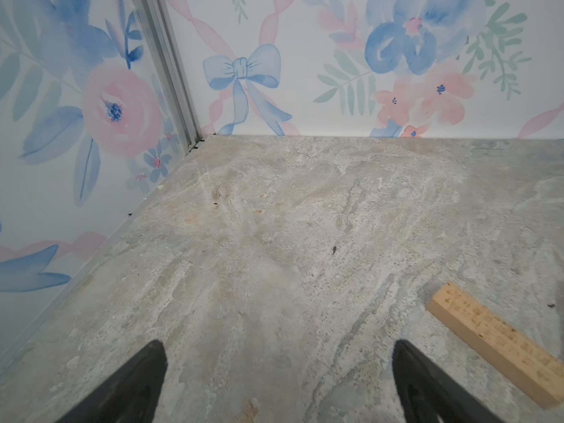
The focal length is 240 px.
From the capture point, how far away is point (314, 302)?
195 millimetres

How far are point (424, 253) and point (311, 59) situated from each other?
1.068ft

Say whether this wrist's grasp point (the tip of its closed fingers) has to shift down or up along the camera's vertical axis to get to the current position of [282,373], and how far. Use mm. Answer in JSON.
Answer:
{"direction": "down", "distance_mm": 52}

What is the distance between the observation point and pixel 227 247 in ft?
0.810

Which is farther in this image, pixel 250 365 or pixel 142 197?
pixel 142 197

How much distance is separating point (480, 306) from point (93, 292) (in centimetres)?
32.3

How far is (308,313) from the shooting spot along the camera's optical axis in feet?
0.620

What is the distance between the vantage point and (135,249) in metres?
0.255

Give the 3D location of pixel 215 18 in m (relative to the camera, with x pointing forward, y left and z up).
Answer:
(0.380, 0.106, 0.286)

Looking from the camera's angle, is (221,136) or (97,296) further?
(221,136)

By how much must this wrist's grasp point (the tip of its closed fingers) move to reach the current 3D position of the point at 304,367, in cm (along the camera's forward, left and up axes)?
(6.7, -1.6, -4.9)

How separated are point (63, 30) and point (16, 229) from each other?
210mm

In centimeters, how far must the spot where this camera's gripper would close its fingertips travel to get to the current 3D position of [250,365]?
8.9

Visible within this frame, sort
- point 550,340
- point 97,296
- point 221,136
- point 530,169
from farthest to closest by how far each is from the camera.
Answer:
point 221,136 → point 530,169 → point 97,296 → point 550,340

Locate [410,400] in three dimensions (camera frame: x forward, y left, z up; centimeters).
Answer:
(8.2, -4.5, -6.2)

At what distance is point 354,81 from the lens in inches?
15.50

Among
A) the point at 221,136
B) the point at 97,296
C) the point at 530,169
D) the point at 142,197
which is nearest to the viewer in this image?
the point at 97,296

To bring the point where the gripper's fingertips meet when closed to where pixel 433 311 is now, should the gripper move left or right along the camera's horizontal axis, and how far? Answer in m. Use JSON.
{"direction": "right", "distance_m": 0.116}

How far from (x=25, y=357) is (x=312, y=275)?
0.773ft

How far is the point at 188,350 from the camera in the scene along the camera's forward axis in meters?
0.175

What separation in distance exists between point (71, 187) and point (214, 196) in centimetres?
16.7

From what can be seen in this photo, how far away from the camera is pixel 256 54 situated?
0.398 metres

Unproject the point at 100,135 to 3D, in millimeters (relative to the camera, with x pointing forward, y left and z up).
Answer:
(316, 242, 95)

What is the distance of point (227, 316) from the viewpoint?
192 mm

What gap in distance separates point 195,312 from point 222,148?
277 millimetres

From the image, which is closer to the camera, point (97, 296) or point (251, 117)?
point (97, 296)

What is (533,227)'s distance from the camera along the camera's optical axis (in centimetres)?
23.6
